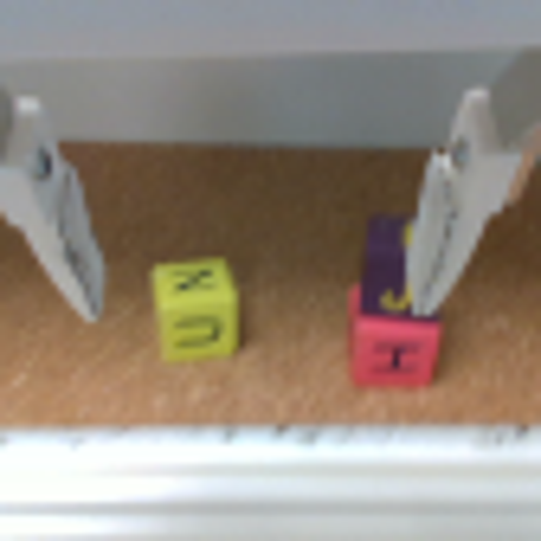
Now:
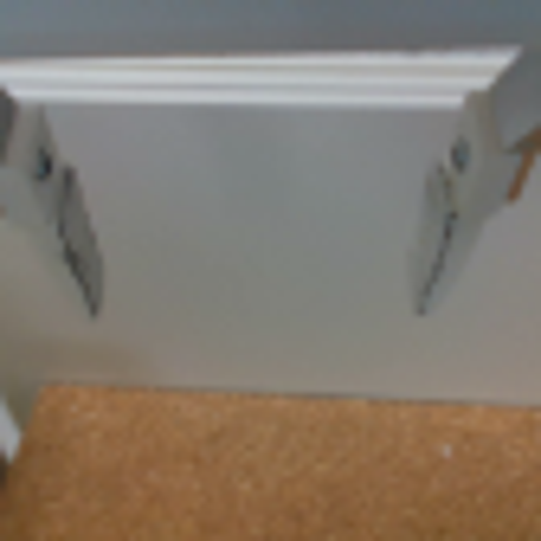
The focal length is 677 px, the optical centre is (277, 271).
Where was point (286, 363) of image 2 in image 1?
out of view
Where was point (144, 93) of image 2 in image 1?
out of view
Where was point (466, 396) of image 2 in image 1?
out of view
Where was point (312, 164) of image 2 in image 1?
out of view
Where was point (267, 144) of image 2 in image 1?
out of view
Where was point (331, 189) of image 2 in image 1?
out of view
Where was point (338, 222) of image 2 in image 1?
out of view
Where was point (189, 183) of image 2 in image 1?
out of view
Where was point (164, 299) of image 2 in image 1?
out of view
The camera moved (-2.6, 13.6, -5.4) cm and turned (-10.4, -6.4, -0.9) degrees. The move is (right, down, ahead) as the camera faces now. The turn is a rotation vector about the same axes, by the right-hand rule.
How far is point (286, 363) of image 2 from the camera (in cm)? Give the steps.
Match in image 1: out of view, so can't triangulate
Estimated depth: about 47.1 cm
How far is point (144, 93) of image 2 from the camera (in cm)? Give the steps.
Match in image 1: out of view, so can't triangulate
Estimated depth: about 33.4 cm
